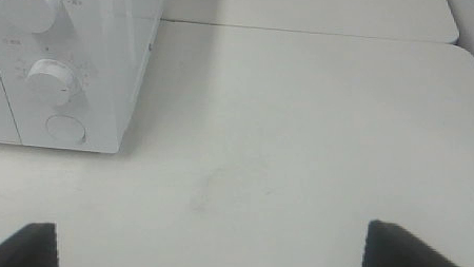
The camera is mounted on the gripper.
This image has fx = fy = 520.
Question: In an upside-down mirrored copy of this picture, flipped only top to bottom, which half holds the timer knob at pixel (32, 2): right or left?
Answer: Left.

Question: Which side of the timer knob would you tap to send it toward the middle of the picture, right or left?
Answer: Left.

